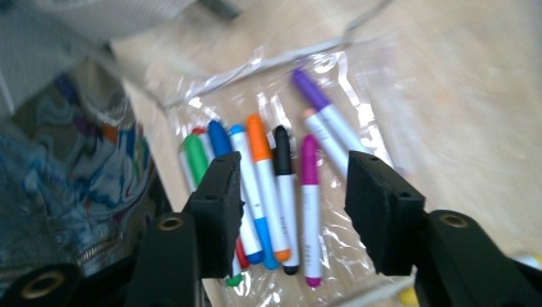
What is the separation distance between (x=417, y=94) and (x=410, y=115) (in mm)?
24

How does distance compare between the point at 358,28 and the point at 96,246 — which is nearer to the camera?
the point at 96,246

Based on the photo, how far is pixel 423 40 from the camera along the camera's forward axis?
0.946ft

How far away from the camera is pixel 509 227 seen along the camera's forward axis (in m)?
0.27

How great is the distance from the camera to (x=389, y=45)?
11.30 inches

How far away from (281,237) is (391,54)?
0.704ft

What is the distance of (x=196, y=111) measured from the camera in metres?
0.28

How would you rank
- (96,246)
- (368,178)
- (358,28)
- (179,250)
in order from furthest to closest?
1. (358,28)
2. (96,246)
3. (368,178)
4. (179,250)

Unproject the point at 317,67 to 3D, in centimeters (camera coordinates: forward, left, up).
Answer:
(28.3, -4.8, 8.8)

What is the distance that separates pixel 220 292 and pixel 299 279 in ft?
0.24

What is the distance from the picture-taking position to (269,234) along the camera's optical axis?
248 mm

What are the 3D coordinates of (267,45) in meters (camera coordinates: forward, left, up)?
(0.286, 0.003, 0.111)

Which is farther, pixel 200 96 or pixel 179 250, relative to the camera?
pixel 200 96

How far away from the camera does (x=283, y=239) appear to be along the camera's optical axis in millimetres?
245

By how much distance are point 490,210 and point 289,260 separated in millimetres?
201

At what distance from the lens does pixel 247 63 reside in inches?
11.12

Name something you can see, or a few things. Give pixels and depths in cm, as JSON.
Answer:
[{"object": "markers", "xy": [281, 186], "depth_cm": 25.0}]

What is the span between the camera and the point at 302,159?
261mm
